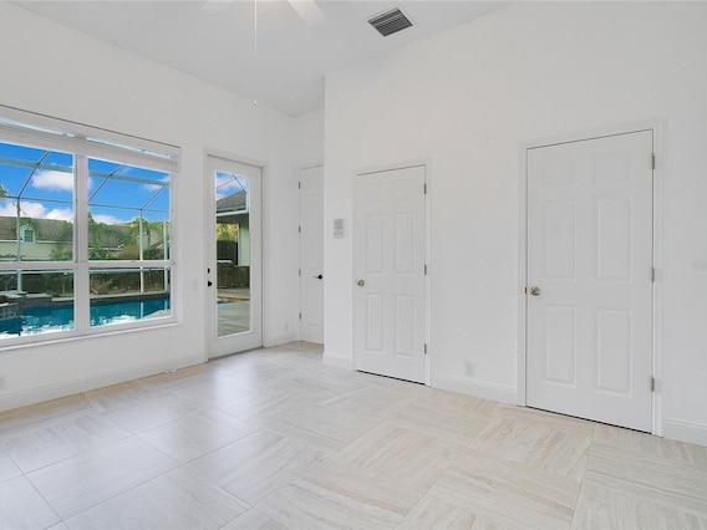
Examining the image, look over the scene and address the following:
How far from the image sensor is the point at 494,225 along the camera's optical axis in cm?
338

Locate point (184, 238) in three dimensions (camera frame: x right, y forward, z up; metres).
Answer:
(-1.91, 4.27, 0.30)

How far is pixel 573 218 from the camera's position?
3.07 m

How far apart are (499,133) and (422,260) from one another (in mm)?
1308

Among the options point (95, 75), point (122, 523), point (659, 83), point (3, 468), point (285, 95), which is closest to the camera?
point (122, 523)

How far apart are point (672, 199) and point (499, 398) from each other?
1.96 metres

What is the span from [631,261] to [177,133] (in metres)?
4.41

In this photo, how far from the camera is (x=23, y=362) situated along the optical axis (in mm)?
3101

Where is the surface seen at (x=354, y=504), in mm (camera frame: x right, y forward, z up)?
(0, 1949, -1213)

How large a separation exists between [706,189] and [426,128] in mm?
2135

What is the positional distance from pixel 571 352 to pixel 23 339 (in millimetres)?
4555

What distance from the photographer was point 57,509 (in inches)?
72.6

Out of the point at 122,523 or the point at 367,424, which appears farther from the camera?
the point at 367,424

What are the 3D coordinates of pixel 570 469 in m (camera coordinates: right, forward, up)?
(1.27, 2.32, -1.21)

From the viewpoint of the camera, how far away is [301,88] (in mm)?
4703

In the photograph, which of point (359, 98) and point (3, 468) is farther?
point (359, 98)

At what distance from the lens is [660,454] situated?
251 cm

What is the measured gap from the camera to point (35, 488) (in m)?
2.00

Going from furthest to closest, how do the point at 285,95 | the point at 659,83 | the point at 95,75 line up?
the point at 285,95 → the point at 95,75 → the point at 659,83

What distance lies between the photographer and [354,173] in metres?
4.21

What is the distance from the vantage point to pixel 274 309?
535cm

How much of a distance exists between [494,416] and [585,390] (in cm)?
71

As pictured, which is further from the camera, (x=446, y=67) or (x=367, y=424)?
(x=446, y=67)
